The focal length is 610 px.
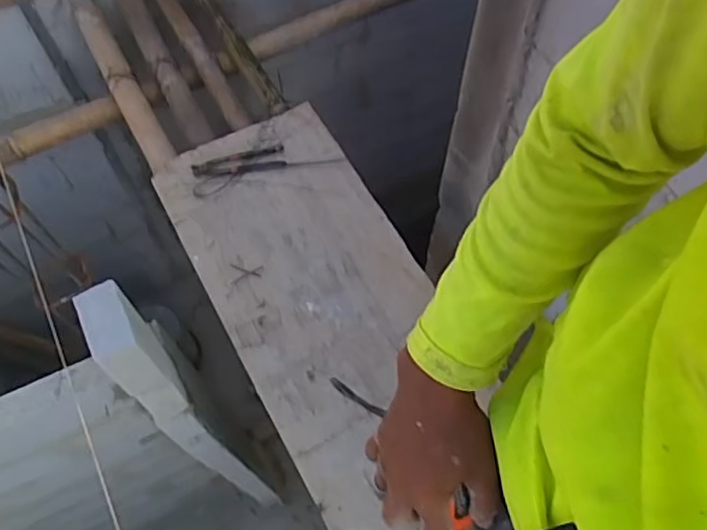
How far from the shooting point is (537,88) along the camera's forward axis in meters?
1.05

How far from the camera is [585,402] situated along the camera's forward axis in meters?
0.30

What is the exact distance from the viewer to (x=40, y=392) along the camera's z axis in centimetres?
144.0

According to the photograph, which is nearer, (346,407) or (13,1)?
(346,407)

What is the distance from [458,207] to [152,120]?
83.6 cm

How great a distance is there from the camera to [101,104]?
179.0cm

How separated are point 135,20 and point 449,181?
109.0 cm

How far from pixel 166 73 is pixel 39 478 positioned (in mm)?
1220

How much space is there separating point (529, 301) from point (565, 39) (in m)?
0.69

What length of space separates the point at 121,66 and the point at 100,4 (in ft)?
0.99

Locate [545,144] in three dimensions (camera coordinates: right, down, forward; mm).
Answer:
(112, -70, 353)

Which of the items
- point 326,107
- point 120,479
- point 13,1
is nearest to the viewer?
point 13,1

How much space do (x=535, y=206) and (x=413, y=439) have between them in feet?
0.59

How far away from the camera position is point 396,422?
443 mm

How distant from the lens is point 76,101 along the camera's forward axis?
224.8 centimetres

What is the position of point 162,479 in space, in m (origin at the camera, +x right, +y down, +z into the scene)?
(-0.767, 0.861, 2.448)

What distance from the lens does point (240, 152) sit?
152.2 cm

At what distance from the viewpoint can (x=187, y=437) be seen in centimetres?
161.1

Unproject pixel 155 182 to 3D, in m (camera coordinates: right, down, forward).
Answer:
(-0.494, -0.207, 1.522)

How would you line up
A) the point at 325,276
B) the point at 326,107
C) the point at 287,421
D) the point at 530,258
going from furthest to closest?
the point at 326,107 > the point at 325,276 > the point at 287,421 > the point at 530,258

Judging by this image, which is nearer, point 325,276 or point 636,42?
point 636,42

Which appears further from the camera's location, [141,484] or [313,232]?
[141,484]

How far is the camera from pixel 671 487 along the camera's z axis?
0.27m
